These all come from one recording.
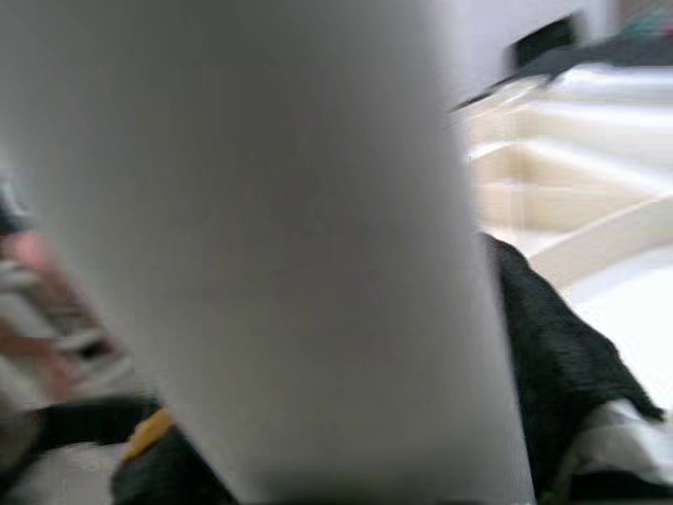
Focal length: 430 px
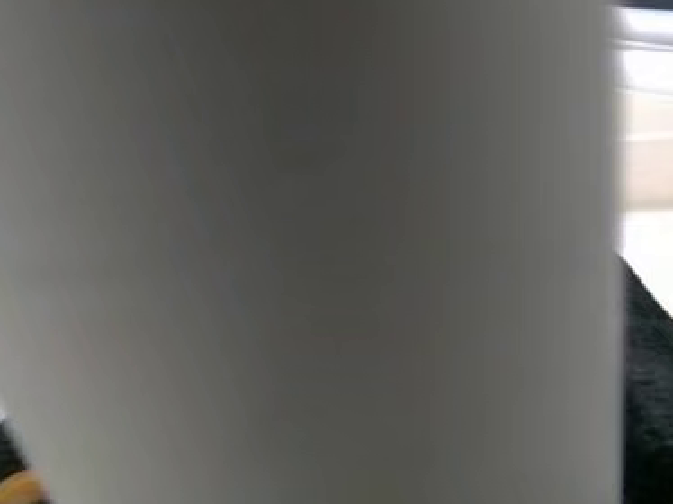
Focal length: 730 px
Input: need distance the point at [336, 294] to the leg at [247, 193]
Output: A straight line from the point at [336, 294] to the leg at [247, 193] would be 1.0 cm long.
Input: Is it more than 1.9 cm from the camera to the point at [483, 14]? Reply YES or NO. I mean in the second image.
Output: YES
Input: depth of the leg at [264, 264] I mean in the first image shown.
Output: From the lens, the leg at [264, 264] is about 5.3 cm away.
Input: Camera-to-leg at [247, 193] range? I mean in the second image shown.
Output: Along the camera's viewing axis, the leg at [247, 193] is 4.9 cm out.
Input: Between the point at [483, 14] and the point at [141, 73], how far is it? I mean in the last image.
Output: The estimated distance from the point at [483, 14] to the point at [141, 73] is 2.2 cm.
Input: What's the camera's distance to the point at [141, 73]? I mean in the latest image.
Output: From the look of it, the point at [141, 73] is 4.5 cm from the camera.
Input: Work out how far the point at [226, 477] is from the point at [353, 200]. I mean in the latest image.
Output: A straight line from the point at [226, 477] to the point at [353, 200] would be 2.7 cm long.
